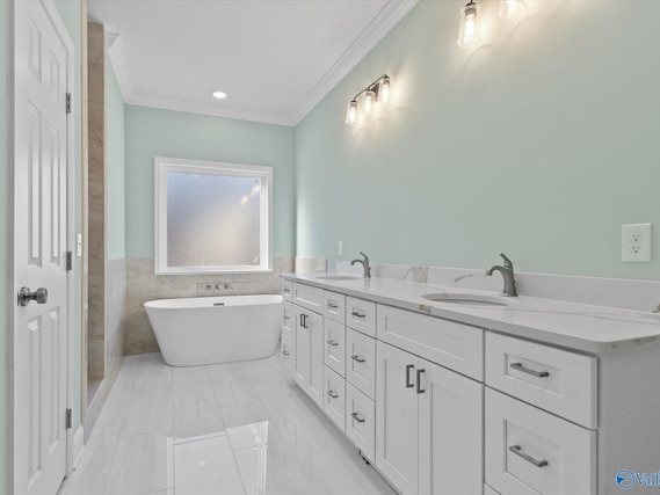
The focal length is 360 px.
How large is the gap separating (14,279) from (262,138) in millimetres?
3575

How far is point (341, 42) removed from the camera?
2.86m

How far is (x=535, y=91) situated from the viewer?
1567mm

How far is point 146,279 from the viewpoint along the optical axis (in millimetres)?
3777

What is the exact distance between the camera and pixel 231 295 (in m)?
4.13

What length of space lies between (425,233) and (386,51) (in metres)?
1.39

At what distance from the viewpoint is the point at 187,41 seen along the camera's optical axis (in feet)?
9.13

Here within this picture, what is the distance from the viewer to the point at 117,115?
3.28 m

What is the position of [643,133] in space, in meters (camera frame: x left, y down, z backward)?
(-1.03, -0.38, -1.22)

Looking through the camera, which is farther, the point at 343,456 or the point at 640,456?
the point at 343,456

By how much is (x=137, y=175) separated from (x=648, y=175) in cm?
405

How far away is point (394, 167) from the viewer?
250 cm

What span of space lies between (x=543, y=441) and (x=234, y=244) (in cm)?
385

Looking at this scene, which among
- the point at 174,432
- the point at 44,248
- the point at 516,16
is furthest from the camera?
the point at 174,432

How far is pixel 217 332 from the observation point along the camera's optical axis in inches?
133

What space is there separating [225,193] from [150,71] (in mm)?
1482

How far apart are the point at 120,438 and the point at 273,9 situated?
2.92 m

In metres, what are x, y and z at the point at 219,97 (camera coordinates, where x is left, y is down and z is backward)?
(1.19, -1.62, -3.79)

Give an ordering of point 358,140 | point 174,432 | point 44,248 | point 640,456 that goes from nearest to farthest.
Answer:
point 640,456
point 44,248
point 174,432
point 358,140

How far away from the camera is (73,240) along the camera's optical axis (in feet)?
5.72

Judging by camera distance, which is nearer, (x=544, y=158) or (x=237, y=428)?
(x=544, y=158)

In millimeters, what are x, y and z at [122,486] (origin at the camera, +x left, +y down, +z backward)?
(961, 1104, -1605)
